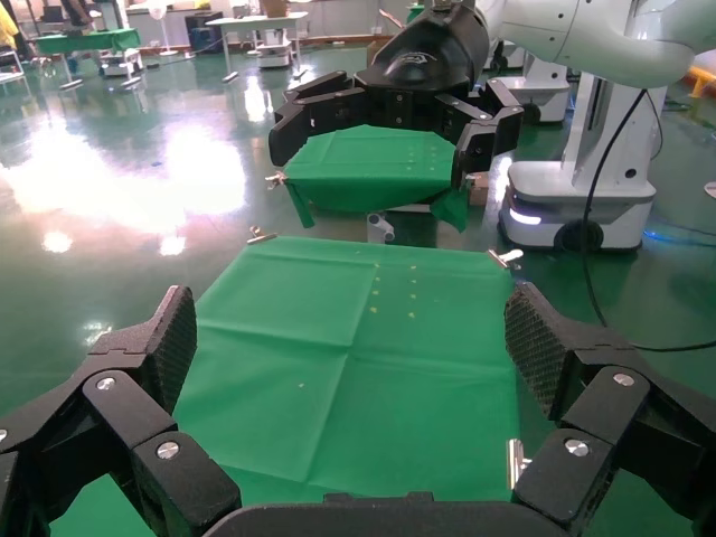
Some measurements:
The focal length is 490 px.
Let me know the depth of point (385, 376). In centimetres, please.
79.6
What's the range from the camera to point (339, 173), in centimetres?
159.4
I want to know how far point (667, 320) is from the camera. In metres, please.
2.005
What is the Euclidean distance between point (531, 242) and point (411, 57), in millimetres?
2358
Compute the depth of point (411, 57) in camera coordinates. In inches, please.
13.3
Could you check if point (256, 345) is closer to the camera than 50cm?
No.
